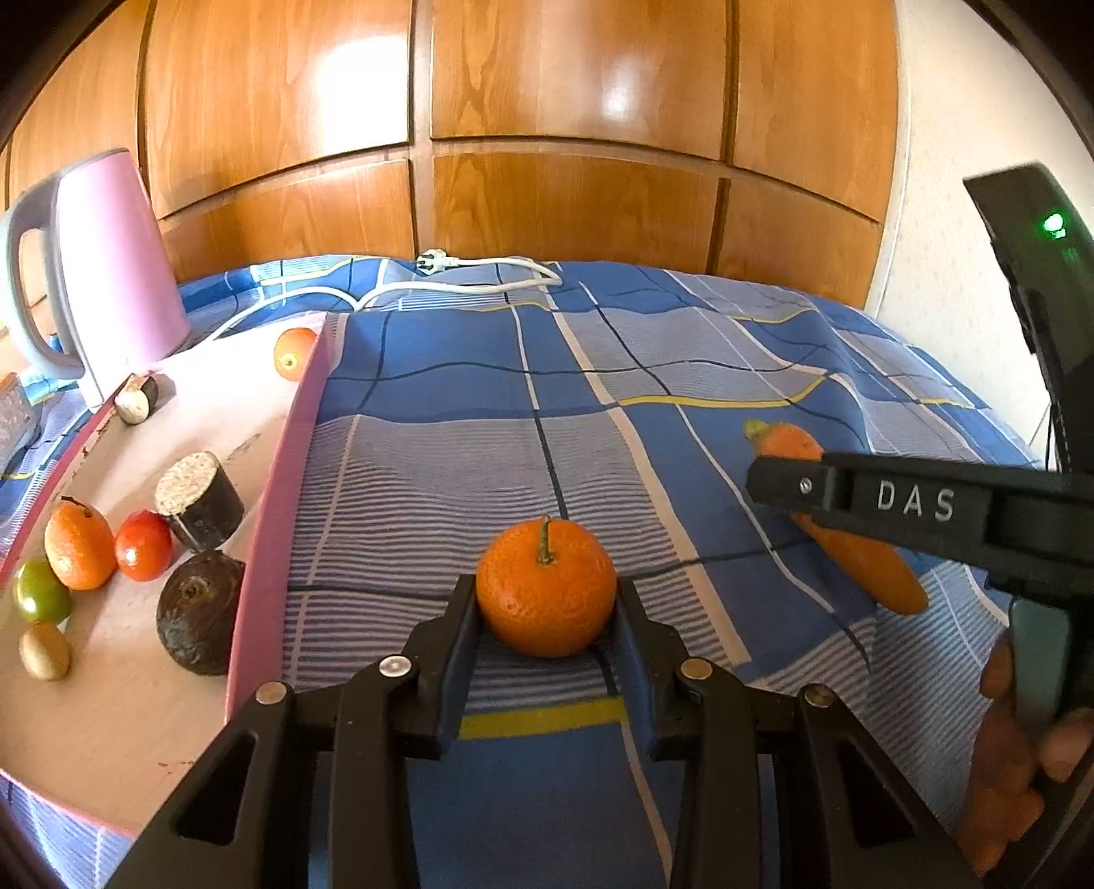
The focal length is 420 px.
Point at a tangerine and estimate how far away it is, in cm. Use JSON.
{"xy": [545, 578], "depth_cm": 9.9}
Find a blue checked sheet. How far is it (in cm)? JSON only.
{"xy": [598, 399], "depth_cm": 23.1}
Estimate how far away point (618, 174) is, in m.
0.40
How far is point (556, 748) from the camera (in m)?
0.09
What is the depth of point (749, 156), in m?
0.39
